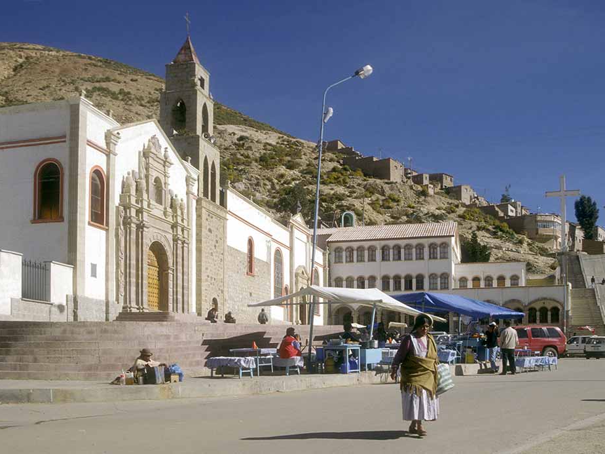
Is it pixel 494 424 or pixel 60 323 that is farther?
pixel 60 323

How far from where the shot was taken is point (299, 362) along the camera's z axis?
61.0 ft

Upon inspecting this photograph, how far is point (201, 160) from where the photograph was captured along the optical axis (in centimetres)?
3759

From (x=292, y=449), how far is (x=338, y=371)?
36.1ft

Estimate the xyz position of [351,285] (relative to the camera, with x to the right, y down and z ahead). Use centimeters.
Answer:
(412, 492, 6339)

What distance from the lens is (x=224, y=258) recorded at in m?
37.4

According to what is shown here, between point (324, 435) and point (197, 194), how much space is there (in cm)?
2722

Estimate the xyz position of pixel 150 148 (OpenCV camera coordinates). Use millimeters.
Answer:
(-6062, -3129, 29970)

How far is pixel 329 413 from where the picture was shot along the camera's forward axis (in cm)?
1143

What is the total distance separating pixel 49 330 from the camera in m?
18.3

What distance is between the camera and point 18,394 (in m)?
13.0

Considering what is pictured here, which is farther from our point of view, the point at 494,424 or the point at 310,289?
the point at 310,289

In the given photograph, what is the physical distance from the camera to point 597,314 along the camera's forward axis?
5654 centimetres

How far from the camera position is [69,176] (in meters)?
25.1

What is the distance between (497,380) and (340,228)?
48.5 m

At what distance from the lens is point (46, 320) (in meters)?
22.8

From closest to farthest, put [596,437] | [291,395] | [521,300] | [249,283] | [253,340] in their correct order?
[596,437] < [291,395] < [253,340] < [249,283] < [521,300]

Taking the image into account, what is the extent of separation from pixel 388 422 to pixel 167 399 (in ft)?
17.0

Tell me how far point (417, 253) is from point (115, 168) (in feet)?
126

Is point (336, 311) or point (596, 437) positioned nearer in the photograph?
point (596, 437)

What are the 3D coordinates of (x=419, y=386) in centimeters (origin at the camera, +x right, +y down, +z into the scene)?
(138, 189, 888)

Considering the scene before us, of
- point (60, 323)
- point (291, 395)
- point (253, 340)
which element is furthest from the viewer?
point (253, 340)

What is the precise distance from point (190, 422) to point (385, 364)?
37.3ft
